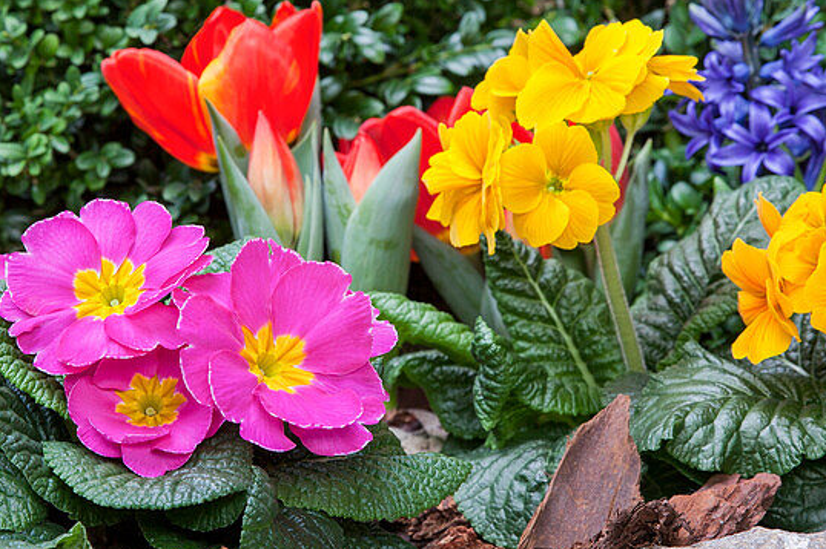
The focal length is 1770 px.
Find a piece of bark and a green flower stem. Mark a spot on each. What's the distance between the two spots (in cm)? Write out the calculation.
Piece of bark: pixel (585, 488), depth ≈ 52.1 cm
Green flower stem: pixel (613, 272), depth ≈ 57.4 cm
Difference across the image ≈ 6.3 cm
Depth difference = 57.4 − 52.1 = 5.3 cm
Total distance = √(difference across the image² + depth difference²) = √(6.3² + 5.3²) = 8.2 cm
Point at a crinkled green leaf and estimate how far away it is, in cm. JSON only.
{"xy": [736, 414], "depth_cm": 54.7}
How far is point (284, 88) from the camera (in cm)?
63.5
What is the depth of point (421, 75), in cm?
76.6
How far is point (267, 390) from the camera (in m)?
0.478
